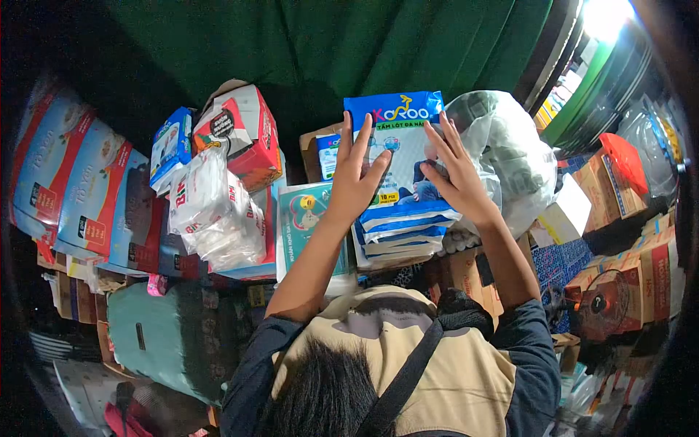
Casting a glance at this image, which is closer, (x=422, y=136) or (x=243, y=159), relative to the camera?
(x=422, y=136)

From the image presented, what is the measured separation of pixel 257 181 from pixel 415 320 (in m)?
0.584

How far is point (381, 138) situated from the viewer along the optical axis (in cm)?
32.3

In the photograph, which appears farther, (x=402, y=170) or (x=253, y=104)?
(x=253, y=104)

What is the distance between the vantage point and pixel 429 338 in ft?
0.818

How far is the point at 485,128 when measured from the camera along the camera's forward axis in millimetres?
531

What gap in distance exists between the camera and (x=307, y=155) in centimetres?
86.7

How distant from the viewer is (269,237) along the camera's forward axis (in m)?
0.653

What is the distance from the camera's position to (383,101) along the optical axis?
0.323 m

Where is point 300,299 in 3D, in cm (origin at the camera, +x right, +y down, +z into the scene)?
(-8.2, 13.0, 33.0)

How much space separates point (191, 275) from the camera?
0.797 meters

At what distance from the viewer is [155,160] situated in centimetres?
46.5

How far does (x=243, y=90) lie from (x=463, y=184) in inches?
26.42

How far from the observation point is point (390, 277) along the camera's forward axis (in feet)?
4.397

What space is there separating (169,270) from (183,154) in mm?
589

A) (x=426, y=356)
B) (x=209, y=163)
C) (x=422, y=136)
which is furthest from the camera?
(x=209, y=163)

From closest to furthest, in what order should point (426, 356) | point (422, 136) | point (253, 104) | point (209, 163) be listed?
point (426, 356)
point (422, 136)
point (209, 163)
point (253, 104)

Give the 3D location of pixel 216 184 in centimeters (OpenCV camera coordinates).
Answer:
(-30.5, -7.3, 43.1)

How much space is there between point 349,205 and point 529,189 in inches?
22.14

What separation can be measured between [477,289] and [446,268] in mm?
180

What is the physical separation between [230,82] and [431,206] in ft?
2.100

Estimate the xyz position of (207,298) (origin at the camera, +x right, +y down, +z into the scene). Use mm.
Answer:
(-688, 388, 841)

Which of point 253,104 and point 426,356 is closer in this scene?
point 426,356
